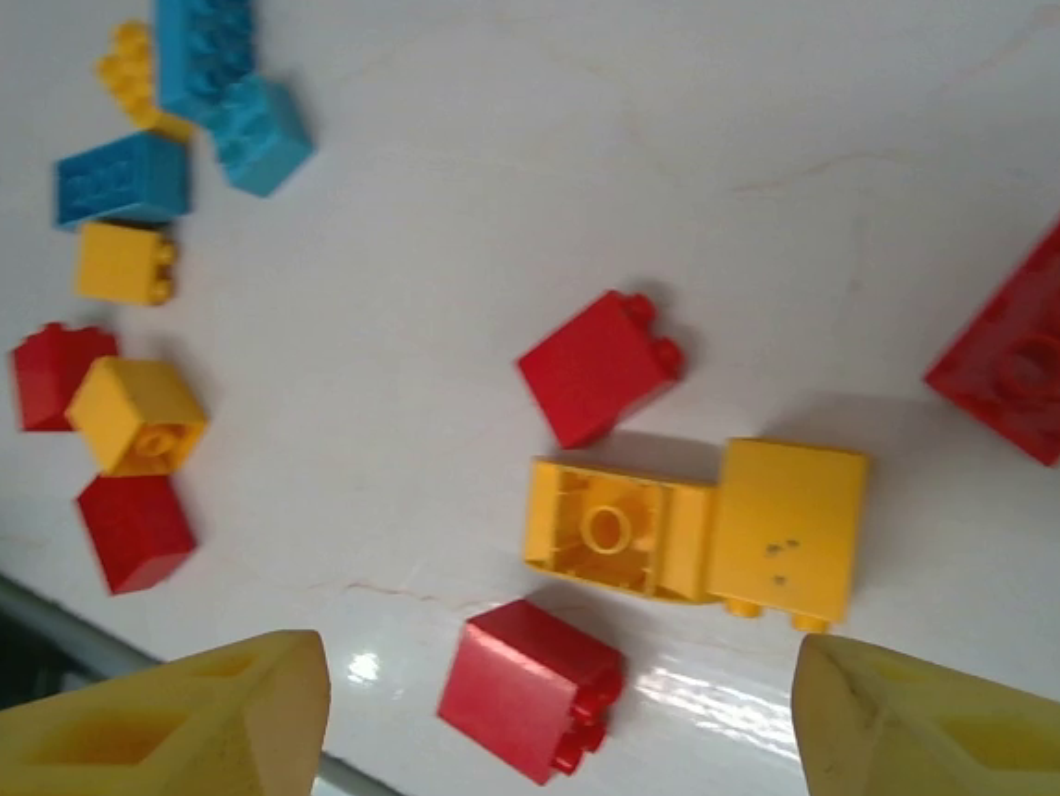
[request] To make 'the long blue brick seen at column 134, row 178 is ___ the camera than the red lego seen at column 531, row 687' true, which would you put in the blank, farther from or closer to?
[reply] Farther from.
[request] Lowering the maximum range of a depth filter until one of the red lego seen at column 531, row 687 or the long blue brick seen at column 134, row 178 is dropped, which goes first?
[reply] The long blue brick.
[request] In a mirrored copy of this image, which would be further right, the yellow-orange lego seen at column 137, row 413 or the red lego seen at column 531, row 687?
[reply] The yellow-orange lego.
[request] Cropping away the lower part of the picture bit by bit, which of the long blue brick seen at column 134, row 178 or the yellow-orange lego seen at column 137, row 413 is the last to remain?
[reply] The long blue brick.
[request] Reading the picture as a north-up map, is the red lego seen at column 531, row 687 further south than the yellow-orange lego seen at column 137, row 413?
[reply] Yes.
